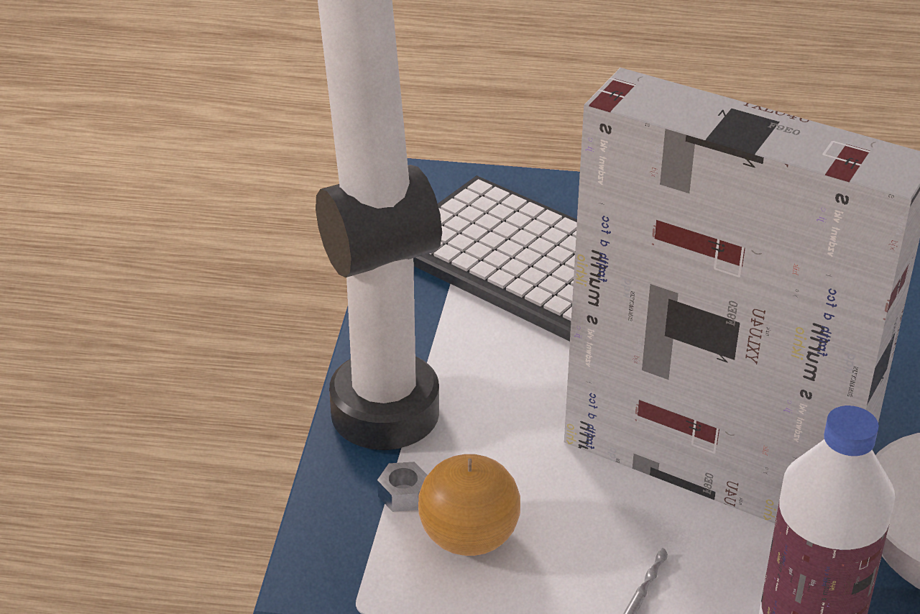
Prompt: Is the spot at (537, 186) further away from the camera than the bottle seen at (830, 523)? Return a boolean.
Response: true

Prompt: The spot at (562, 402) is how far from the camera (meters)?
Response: 1.228

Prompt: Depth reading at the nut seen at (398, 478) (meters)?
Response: 1.153

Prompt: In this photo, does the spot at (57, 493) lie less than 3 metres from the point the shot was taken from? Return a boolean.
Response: true

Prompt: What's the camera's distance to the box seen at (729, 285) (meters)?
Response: 1.030

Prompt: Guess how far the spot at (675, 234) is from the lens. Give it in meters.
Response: 1.030

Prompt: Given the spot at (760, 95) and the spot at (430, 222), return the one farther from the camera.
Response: spot at (760, 95)

